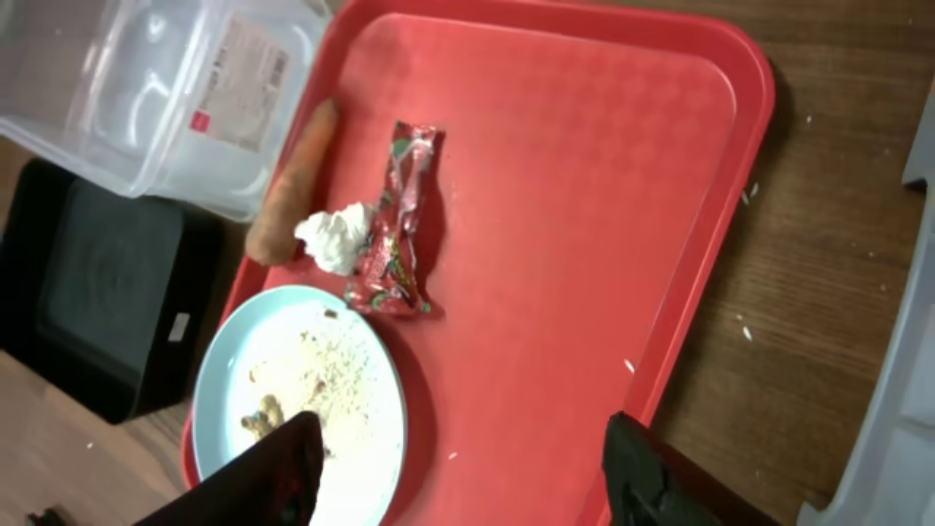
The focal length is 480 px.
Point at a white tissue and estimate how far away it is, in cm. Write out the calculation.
Position in the image: (336, 233)
Edges: (295, 228), (365, 242)
Size in the image = sqrt((365 - 295)**2 + (242 - 228)**2) = 71 px
Real size ~ 4.5 cm
Depth = focal length * real size / size in the image = 480 * 4.5 / 71 = 30.4 cm
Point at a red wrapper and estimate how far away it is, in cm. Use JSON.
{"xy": [398, 219], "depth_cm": 29.7}
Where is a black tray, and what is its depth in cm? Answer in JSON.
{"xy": [101, 285], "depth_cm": 45.1}
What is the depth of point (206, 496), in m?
0.061
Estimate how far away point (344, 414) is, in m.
0.308
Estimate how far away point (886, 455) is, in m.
0.168
